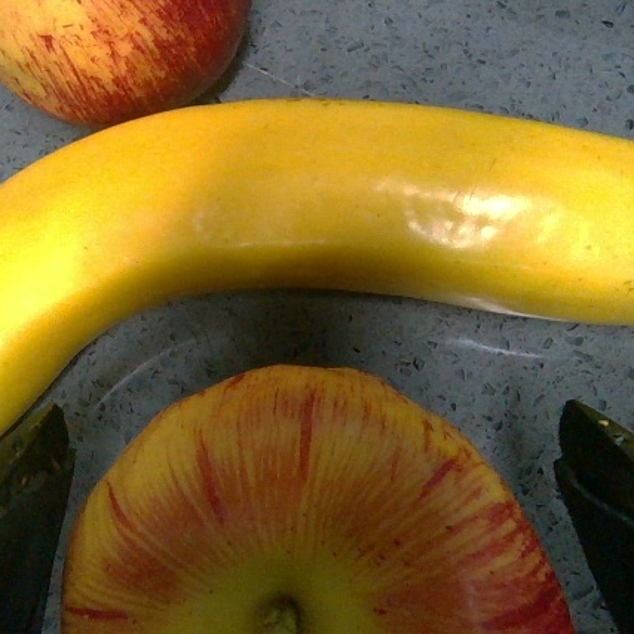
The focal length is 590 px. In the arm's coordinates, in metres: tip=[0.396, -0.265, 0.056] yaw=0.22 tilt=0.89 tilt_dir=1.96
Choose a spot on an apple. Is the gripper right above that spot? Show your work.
Apple: at (309, 517)
Going straight down, the gripper lands at: (309, 393)
Error right in the picture ≈ 0.003 m
Error up in the picture ≈ -0.020 m
Picture right, in the arm's axes = (cos(yaw), sin(yaw)) = (cos(0.22), sin(0.22)) = (0.976, 0.218)
Picture up, in the arm's axes = (-sin(yaw), cos(yaw)) = (-0.218, 0.976)
Move = error right × picture right + error up × picture up = 0.003 × (0.976, 0.218) + (-0.020) × (-0.218, 0.976) = (0.007, -0.019) m
Target = tip + move = (0.396, -0.265) + (0.007, -0.019) = (0.403, -0.284) m
Length of the move = √(0.007² + (-0.019)²) = 0.02025 m
Lined up (within 0.02 m)? 0.02025 ≥ 0.02, so no
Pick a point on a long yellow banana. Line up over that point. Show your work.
Long yellow banana: at (294, 219)
Going straight down, the gripper lands at: (309, 393)
Error right in the picture ≈ -0.001 m
Error up in the picture ≈ 0.032 m
Picture right, in the arm's axes = (cos(yaw), sin(yaw)) = (cos(0.22), sin(0.22)) = (0.976, 0.218)
Picture up, in the arm's axes = (-sin(yaw), cos(yaw)) = (-0.218, 0.976)
Move = error right × picture right + error up × picture up = -0.001 × (0.976, 0.218) + 0.032 × (-0.218, 0.976) = (-0.008, 0.031) m
Target = tip + move = (0.396, -0.265) + (-0.008, 0.031) = (0.388, -0.234) m
Length of the move = √((-0.008)² + 0.031²) = 0.032 m
Lined up already (within 0.02 m)? 0.032 ≥ 0.02, so no
